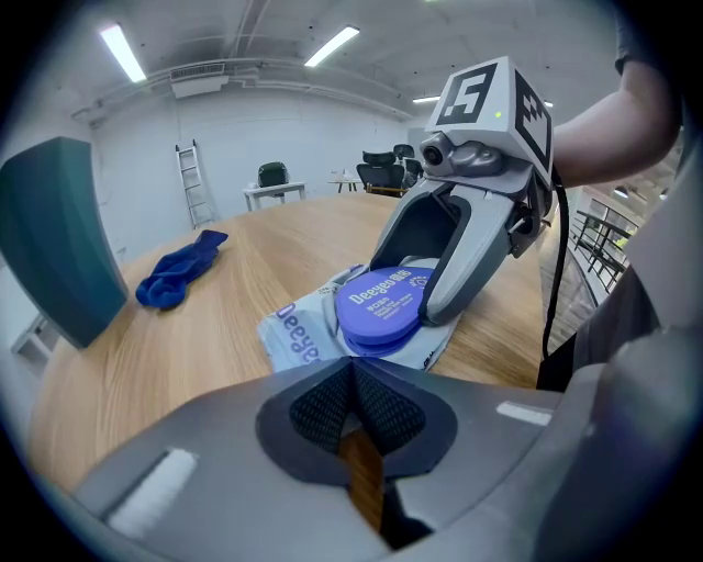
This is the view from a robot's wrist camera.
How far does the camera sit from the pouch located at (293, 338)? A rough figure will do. The distance between the lens and the pouch located at (293, 338) is 11 cm.
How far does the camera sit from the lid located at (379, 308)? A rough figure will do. The distance between the lens and the lid located at (379, 308) is 11 cm.
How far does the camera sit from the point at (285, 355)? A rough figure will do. The distance between the lens and the point at (285, 355) is 10 cm.
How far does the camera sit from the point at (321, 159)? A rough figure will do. The distance between the lens and the point at (321, 159) is 353 cm.
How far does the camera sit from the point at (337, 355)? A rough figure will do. The distance between the lens and the point at (337, 355) is 10 cm.
